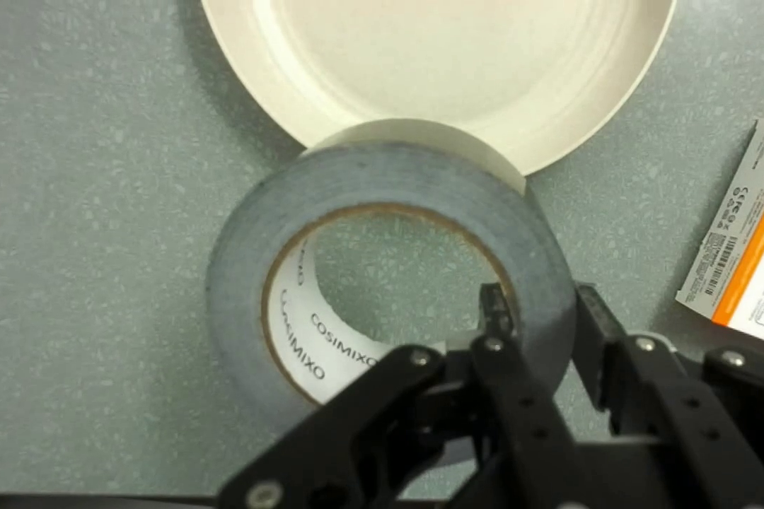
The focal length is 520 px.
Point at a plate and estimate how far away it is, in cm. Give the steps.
Location: (515, 69)
Endpoints: (246, 87), (635, 87)
Size in the image = 635 − 246 = 389 px
Physical size ≈ 20.7 cm
Depth = focal length × physical size / size in the image = 520 × 20.7 / 389 = 27.7 cm
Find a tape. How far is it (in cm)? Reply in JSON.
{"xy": [433, 175], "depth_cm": 13.9}
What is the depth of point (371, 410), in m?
0.10
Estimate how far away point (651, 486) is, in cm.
8.5
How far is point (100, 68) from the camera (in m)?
0.30
